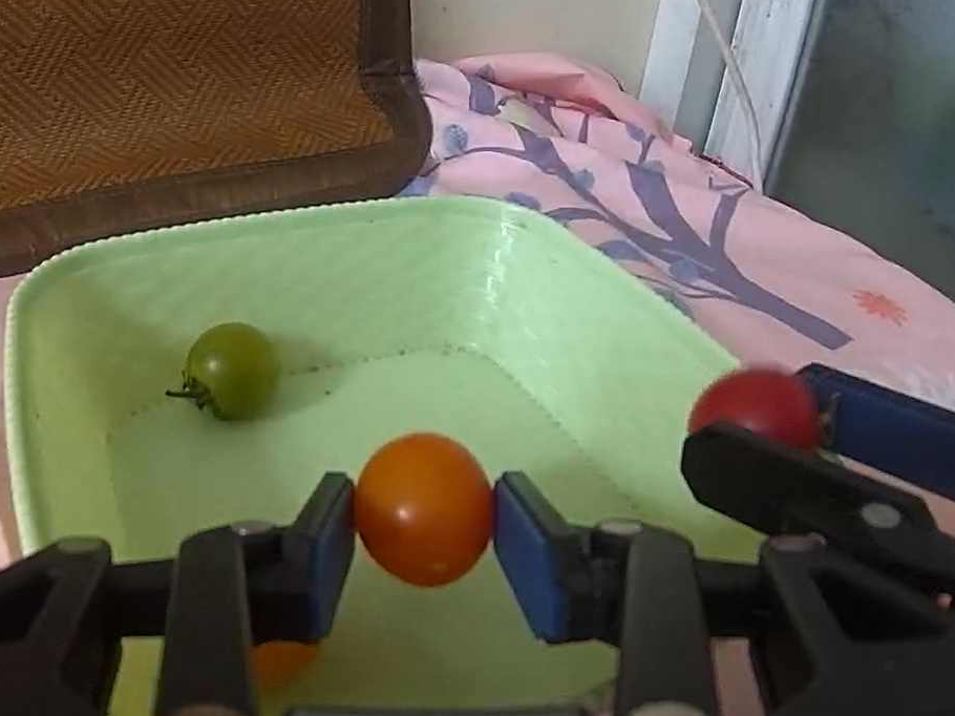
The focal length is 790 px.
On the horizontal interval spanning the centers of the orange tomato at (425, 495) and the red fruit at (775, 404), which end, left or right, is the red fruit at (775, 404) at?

right

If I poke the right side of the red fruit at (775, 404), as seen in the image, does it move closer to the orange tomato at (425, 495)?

yes

